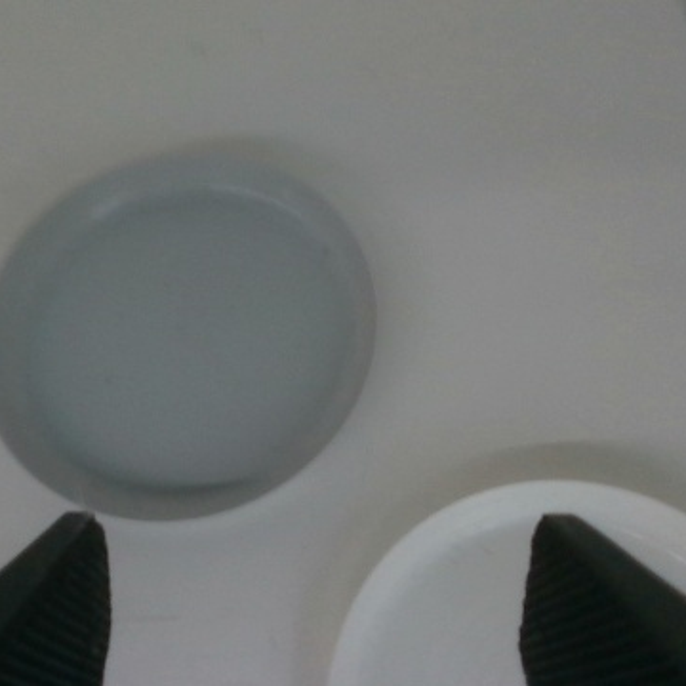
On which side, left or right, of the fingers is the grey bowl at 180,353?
left
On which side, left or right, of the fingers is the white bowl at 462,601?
right
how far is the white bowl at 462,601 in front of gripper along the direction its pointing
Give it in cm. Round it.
roughly 20 cm
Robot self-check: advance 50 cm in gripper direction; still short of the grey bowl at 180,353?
no
